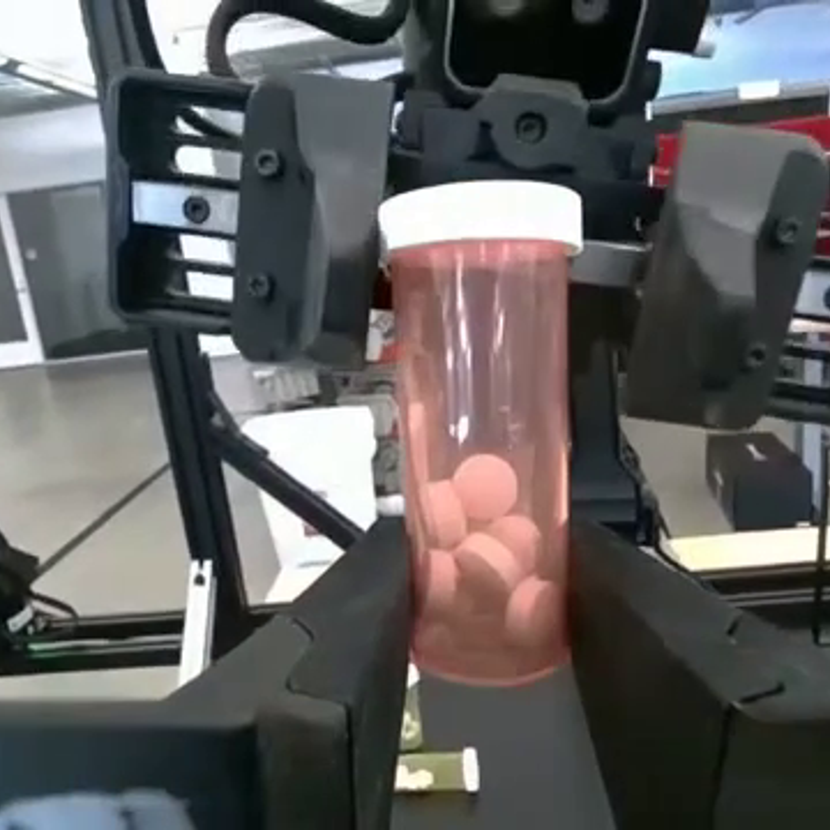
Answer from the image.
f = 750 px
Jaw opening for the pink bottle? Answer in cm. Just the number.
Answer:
2.2
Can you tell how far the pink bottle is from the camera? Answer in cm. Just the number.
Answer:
9.4
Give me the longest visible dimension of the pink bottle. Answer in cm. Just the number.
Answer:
6.5
